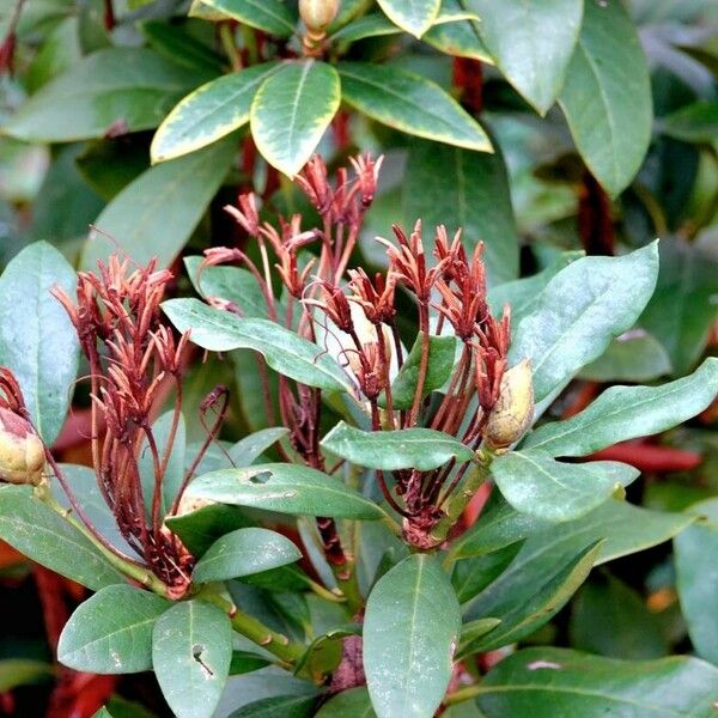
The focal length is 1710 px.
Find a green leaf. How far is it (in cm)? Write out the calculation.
Pixel: (286, 492)
Opposite edges: (195, 480), (382, 511)
Size in the image = sqrt((382 - 195)^2 + (511 - 480)^2) = 190 px
Real size: about 5.4 cm
Distance from the camera = focal length * real size / size in the image = 1710 * 5.4 / 190 = 48.6 cm
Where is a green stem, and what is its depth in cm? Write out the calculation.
Pixel: (104, 551)
Opposite edges: (36, 491), (166, 597)
Size in the image = sqrt((166 - 36)^2 + (597 - 491)^2) = 168 px
Real size: about 5.1 cm
Distance from the camera = focal length * real size / size in the image = 1710 * 5.1 / 168 = 51.9 cm
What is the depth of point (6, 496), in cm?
49.9
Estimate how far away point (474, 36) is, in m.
0.635
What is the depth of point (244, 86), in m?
0.634
